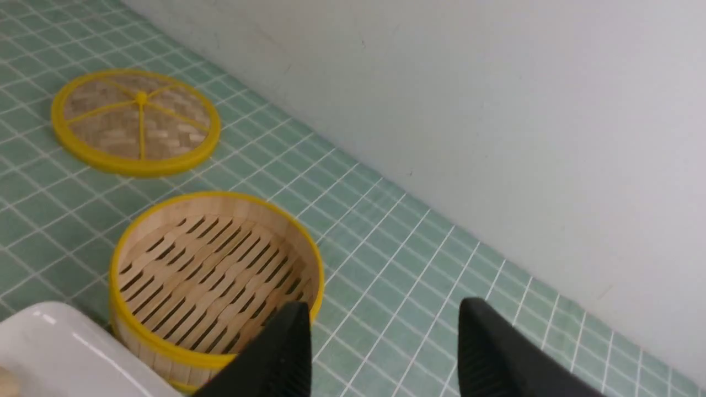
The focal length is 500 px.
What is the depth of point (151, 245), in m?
0.58
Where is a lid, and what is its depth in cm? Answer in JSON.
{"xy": [135, 122], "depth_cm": 71.2}
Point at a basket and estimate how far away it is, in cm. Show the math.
Pixel: (217, 258)
Edge pixels: (114, 333), (300, 224)
Span in the image = sqrt((300 - 114)^2 + (333 - 224)^2) = 216 px
Real span: about 23.4 cm
Depth = focal length * real span / span in the image = 500 * 23.4 / 216 = 54.2 cm
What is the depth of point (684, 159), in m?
0.60
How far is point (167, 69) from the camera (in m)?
0.88
